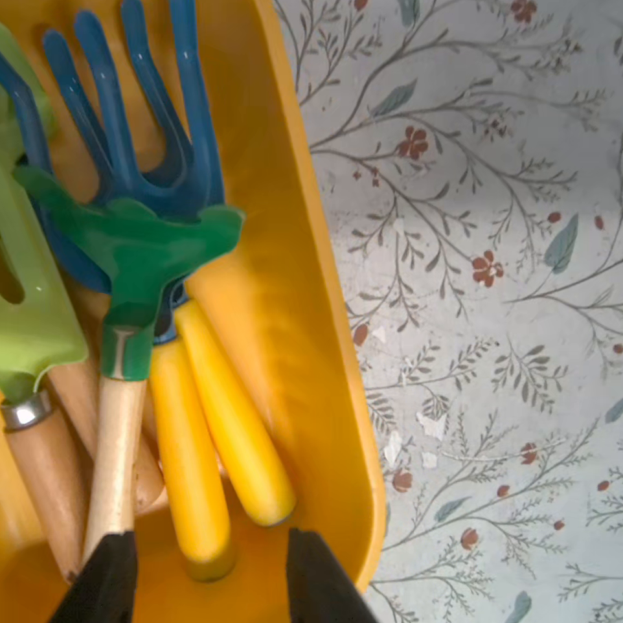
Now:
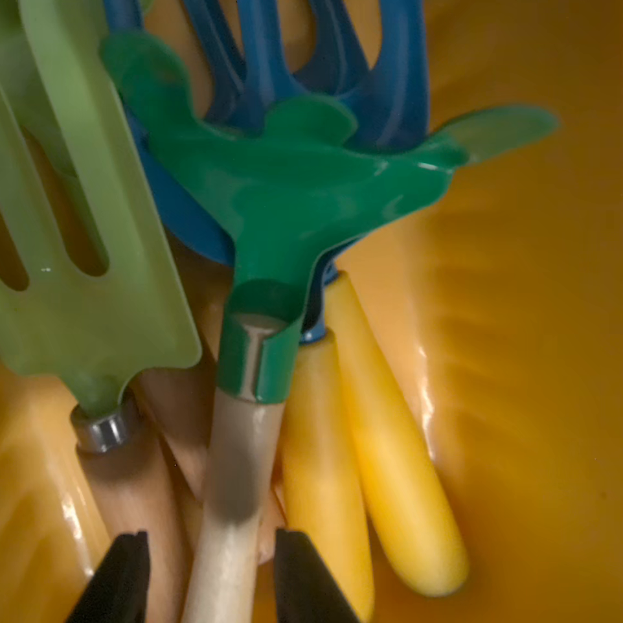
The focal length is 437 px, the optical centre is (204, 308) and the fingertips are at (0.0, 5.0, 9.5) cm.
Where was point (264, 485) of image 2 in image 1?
[135, 440]
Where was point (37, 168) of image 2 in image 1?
out of view
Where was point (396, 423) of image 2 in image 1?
[235, 400]
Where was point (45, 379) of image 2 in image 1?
out of view
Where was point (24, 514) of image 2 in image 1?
out of view
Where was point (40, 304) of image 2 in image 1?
out of view
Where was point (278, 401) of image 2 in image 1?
[140, 379]
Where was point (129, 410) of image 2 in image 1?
[42, 396]
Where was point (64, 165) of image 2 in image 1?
out of view
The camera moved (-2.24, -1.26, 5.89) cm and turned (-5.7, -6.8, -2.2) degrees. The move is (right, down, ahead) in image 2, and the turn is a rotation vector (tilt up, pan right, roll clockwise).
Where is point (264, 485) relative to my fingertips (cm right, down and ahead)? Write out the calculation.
Same point in image 1: (135, 440)
Lens distortion: small
With the camera's turn undone = (135, 440) rotated by (5.7, 6.8, 2.2) degrees = (184, 391)
Disparity in y = 391 - 485 = -94 px
Pixels from centre = 391 - 308 = 83 px
Depth = (focal length * move down - pixels from centre * move ahead) / disparity = (437 * (-1.26) - 83 * 5.89) / (-94) = (-550.62 - 488.87) / (-94) = -1039.49 / (-94) = 11.1 cm
Right of the camera ≈ 1.5 cm
Down from the camera ≈ 4.2 cm
From the fingertips = (right, down, depth) - fingertips = (1.5, 4.2, 11.1) - (0.0, 5.0, 9.5) = (1.5, -0.8, 1.6) cm
Would closing now pinch that exact spot? no
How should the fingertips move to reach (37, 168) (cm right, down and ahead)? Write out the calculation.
Same point in image 1: out of view, so can't triangulate
Estimated depth ≈ 10.9 cm
Right of the camera ≈ -4.2 cm
Down from the camera ≈ -3.3 cm
From the fingertips = (right, down, depth) - fingertips = (-4.2, -3.3, 10.9) - (0.0, 5.0, 9.5) = (-4.2, -8.3, 1.4) cm
Would closing now pinch that exact spot? no
